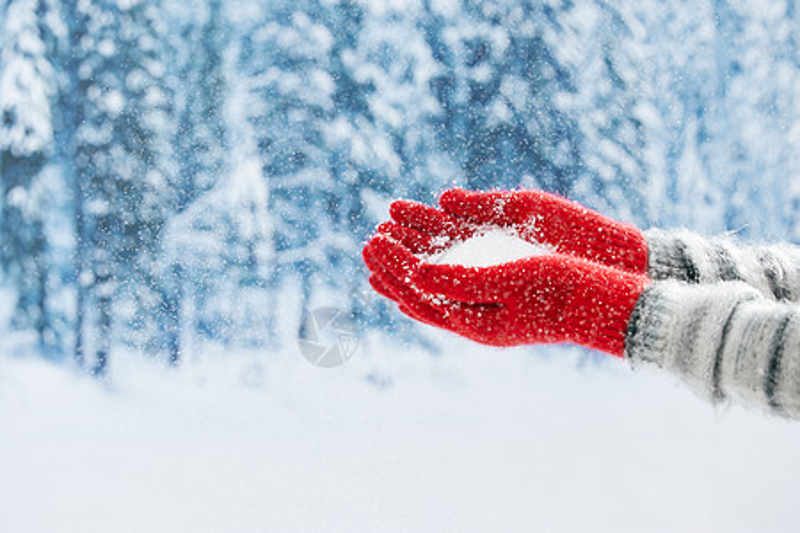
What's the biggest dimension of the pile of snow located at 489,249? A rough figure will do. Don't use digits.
Ten centimetres.
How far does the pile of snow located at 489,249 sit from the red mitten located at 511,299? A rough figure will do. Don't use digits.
Nine centimetres.
